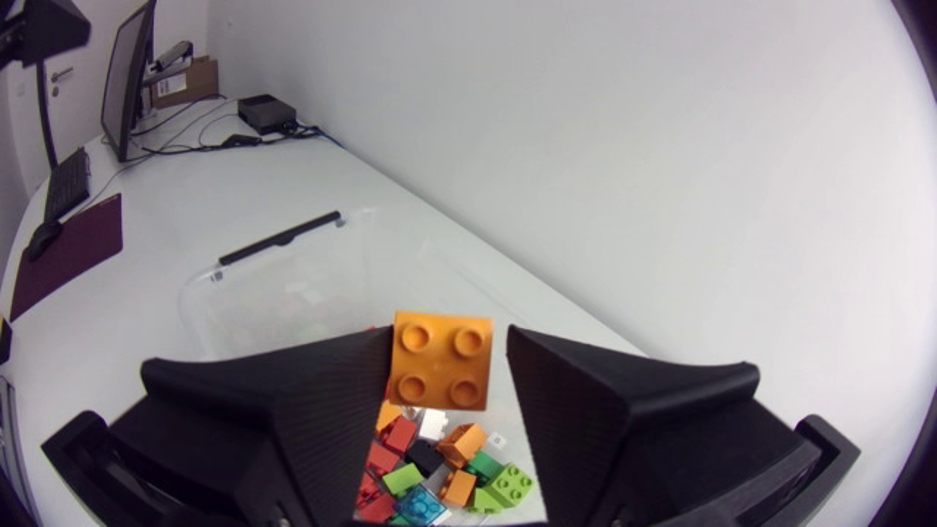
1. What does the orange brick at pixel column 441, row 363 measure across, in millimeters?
33mm.
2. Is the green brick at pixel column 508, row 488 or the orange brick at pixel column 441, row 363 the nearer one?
The orange brick.
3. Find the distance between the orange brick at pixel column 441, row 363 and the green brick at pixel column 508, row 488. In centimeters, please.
20.4cm.
